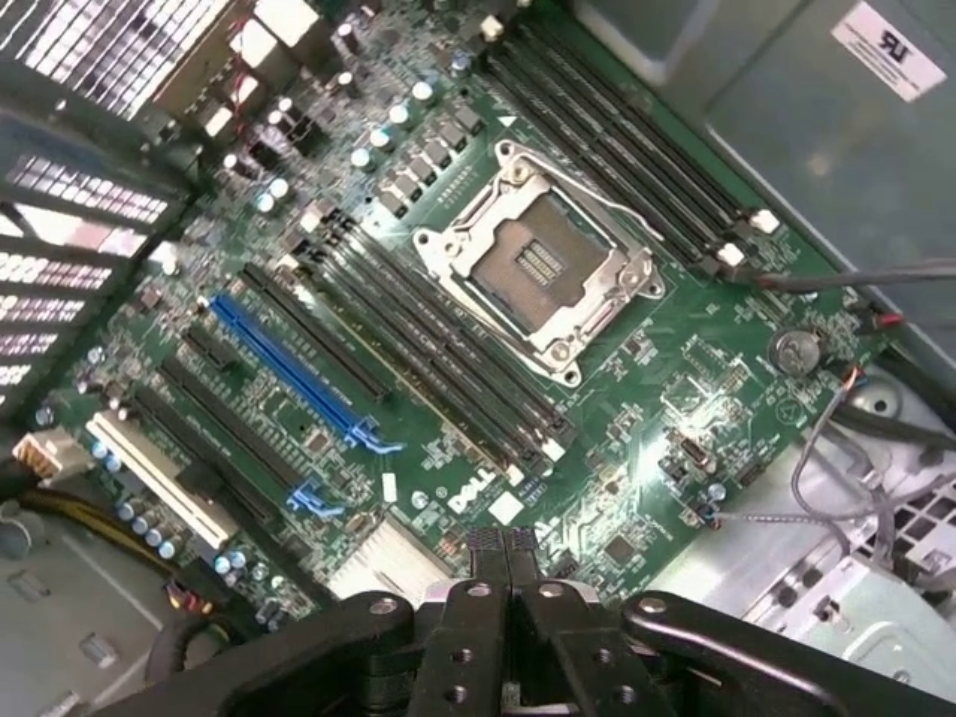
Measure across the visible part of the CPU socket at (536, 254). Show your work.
Physical span ≈ 8.4 cm
Edge pixels: (475, 196), (608, 323)
Span in the image = √((608 − 475)² + (323 − 196)²) = 184 px
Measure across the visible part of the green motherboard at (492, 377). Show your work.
Physical span ≈ 25.2 cm
Edge pixels: (290, 197), (682, 547)
Span in the image = √((682 − 290)² + (547 − 197)²) = 526 px
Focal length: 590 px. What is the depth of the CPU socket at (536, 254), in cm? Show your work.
Distance from the camera = focal length × physical span ÷ span in the image = 590 × 8.4 ÷ 184 = 26.9 cm
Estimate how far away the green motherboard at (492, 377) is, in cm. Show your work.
Distance from the camera = focal length × physical span ÷ span in the image = 590 × 25.2 ÷ 526 = 28.3 cm
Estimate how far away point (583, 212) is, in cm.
26.7
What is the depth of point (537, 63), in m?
0.268
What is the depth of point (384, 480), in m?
0.286
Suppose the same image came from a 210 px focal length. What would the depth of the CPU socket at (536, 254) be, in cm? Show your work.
Distance from the camera = focal length × physical span ÷ span in the image = 210 × 8.4 ÷ 184 = 9.6 cm
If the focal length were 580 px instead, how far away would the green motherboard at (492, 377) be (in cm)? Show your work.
Distance from the camera = focal length × physical span ÷ span in the image = 580 × 25.2 ÷ 526 = 27.8 cm
